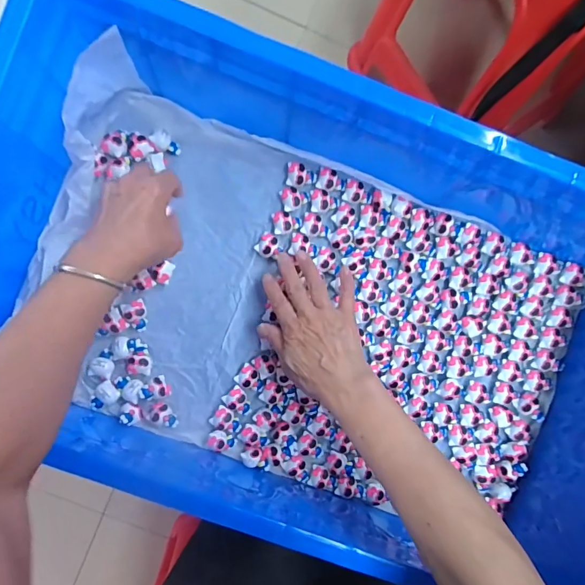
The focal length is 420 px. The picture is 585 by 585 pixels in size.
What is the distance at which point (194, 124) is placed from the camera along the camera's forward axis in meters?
0.510

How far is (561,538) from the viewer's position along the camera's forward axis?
42.4 cm

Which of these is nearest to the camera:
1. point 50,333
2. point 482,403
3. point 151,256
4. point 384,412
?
point 50,333

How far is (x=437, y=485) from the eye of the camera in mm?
304

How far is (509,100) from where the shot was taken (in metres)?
0.771

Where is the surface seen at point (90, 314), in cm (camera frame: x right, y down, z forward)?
(-16.1, 2.1, 33.6)

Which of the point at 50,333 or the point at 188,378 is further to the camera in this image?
the point at 188,378

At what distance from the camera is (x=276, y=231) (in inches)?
19.58

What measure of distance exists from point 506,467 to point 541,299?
20.5 centimetres

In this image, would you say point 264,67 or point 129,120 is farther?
point 129,120

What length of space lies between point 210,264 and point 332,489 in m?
0.297

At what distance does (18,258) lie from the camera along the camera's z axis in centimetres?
44.3

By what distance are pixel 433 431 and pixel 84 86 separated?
0.500m

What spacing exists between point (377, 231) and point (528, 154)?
0.166m

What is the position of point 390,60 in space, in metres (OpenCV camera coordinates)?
(0.200, -0.458, 0.953)

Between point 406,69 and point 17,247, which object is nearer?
point 17,247

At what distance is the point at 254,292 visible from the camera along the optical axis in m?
0.497

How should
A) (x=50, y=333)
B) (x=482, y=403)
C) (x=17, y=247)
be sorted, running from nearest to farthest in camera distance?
(x=50, y=333) → (x=17, y=247) → (x=482, y=403)

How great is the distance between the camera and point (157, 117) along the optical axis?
1.682ft

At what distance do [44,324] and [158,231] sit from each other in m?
0.129

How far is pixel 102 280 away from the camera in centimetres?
34.2

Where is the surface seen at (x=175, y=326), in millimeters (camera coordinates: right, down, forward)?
(-137, 45, 489)

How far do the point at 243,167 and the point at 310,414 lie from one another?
11.74 inches
